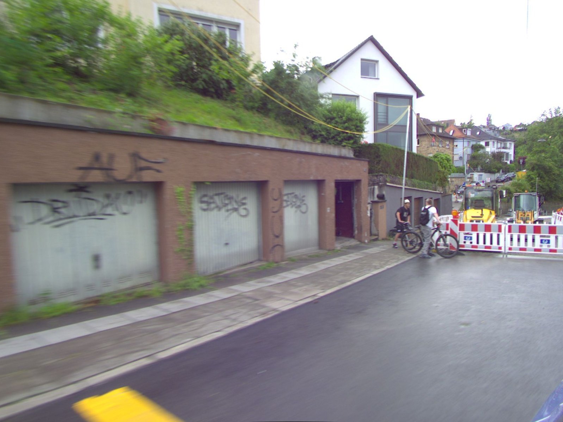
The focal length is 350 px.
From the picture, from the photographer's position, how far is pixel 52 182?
5.14 metres

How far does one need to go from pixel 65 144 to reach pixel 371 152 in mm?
13831

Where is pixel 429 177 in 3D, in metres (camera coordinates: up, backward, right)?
(2.28, -23.95, 10.34)

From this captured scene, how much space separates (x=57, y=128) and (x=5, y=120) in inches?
22.7

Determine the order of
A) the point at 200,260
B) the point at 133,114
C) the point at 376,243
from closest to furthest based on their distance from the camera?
1. the point at 133,114
2. the point at 200,260
3. the point at 376,243

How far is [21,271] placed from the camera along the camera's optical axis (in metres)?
4.93

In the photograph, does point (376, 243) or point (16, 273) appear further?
point (376, 243)

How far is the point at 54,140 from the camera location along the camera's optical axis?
4.89 meters

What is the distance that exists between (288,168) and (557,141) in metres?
72.8

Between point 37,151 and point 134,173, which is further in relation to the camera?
point 134,173

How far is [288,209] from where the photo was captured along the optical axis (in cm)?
982

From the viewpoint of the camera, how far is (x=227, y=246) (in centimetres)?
799

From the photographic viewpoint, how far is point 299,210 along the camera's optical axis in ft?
33.7

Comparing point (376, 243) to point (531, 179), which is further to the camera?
point (531, 179)

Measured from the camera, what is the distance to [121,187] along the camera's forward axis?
6019 mm

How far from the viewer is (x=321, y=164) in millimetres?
10594

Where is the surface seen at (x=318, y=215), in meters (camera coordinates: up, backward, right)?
(-0.13, -11.14, 1.21)

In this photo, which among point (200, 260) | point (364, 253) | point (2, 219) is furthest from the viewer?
point (364, 253)

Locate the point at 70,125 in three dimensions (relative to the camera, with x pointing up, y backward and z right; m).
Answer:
(1.27, -5.51, -3.26)

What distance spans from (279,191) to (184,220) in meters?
2.95

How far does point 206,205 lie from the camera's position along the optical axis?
749 centimetres

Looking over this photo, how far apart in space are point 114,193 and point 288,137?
6025 millimetres

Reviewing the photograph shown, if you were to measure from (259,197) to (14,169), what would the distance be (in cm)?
509
